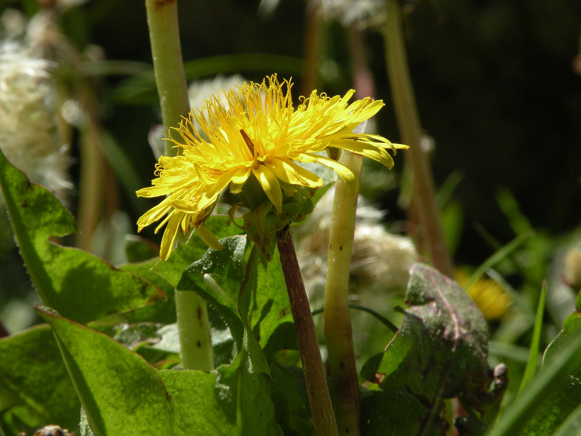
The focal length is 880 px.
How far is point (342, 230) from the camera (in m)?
0.13
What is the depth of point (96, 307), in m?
0.15
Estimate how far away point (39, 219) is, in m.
0.14
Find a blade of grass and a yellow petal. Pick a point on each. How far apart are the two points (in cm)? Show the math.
Blade of grass: at (534, 342), depth ≈ 14.8 cm
Yellow petal: at (365, 150), depth ≈ 12.0 cm
Difference across the image ≈ 4.3 cm
Depth difference = 14.8 - 12.0 = 2.8 cm
Distance = sqrt(difference across the image^2 + depth difference^2) = sqrt(4.3^2 + 2.8^2) = 5.1 cm
